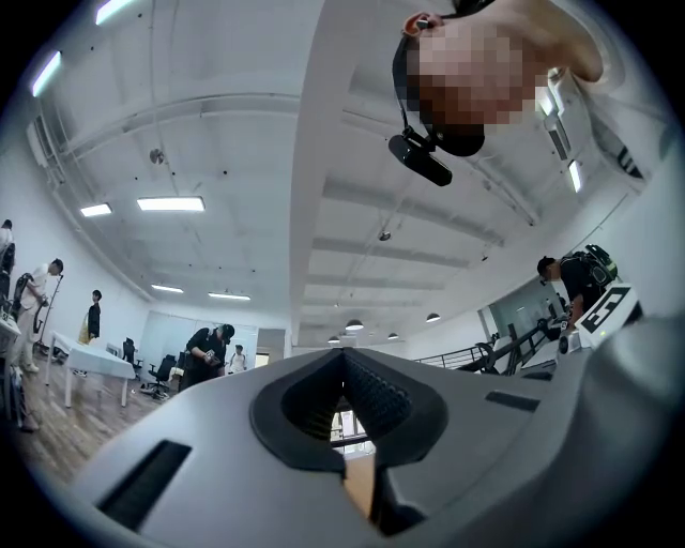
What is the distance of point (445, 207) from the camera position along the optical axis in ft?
9.95

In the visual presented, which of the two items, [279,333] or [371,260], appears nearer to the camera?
[371,260]

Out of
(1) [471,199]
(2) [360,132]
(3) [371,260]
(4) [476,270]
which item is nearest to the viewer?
(2) [360,132]

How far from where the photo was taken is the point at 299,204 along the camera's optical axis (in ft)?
3.57

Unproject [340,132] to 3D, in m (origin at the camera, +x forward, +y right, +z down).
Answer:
(1.828, -0.005, -1.935)

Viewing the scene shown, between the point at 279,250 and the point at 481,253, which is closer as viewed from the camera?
the point at 279,250

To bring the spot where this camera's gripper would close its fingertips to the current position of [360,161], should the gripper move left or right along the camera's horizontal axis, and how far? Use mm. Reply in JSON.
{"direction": "right", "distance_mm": 287}

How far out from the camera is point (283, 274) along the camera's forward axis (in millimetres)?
4880

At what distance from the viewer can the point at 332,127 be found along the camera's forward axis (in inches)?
26.88

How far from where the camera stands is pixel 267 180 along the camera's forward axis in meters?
2.40

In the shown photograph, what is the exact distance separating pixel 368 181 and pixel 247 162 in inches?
79.45

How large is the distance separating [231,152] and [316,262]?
3216mm

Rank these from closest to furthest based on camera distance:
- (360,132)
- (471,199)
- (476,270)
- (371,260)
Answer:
1. (360,132)
2. (471,199)
3. (371,260)
4. (476,270)

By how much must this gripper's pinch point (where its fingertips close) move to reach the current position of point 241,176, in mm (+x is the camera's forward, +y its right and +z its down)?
(2125, -1686, -1669)

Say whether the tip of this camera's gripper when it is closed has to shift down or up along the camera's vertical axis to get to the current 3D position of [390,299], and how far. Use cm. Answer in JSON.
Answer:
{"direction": "down", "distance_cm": 110.0}

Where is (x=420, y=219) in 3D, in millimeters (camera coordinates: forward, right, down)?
(3318, 1759, -1164)

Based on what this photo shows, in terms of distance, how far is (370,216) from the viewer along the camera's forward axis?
3327 millimetres

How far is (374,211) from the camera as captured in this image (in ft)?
10.45

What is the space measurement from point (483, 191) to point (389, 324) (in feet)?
24.51

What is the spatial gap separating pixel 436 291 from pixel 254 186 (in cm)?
743.9

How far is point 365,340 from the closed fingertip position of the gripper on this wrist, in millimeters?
8784

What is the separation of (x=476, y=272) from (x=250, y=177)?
24.806 feet

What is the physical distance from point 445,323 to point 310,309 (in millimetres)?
5921

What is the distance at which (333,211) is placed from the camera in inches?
124.08

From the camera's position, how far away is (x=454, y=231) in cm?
370.7

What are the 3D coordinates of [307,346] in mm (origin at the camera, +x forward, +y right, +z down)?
(7691, -1699, 3774)

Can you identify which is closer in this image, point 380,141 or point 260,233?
point 380,141
